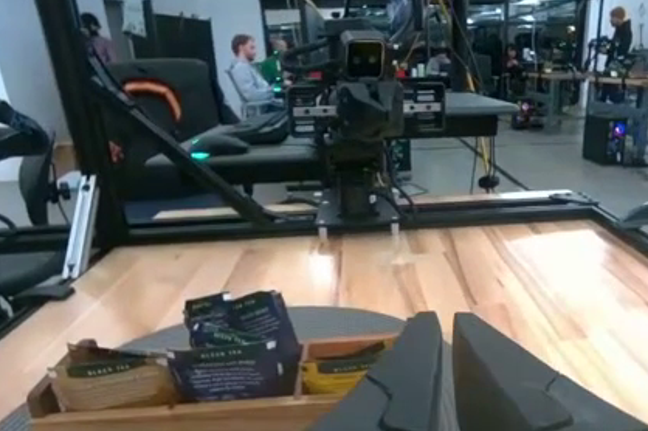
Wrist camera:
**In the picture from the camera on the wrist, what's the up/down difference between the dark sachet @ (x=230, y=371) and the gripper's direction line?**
Moving 12.7 cm down aligns it.

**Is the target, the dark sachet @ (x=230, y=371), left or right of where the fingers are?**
Left, that's it.

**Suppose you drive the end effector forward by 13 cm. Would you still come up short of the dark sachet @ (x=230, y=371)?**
yes

